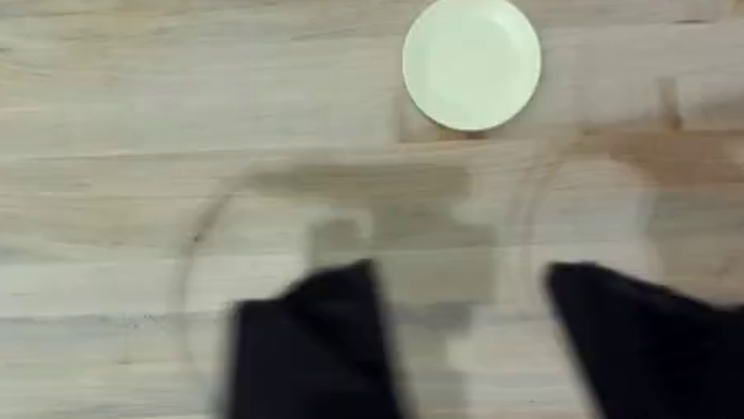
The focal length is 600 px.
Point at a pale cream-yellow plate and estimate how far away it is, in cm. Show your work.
Pixel: (471, 45)
Edges: (403, 61), (541, 61)
Size in the image = 541 - 403 = 138 px
True size: about 11.4 cm
Depth = focal length * true size / size in the image = 600 * 11.4 / 138 = 49.6 cm
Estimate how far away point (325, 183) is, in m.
0.518
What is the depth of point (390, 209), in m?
0.517
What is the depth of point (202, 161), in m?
0.522
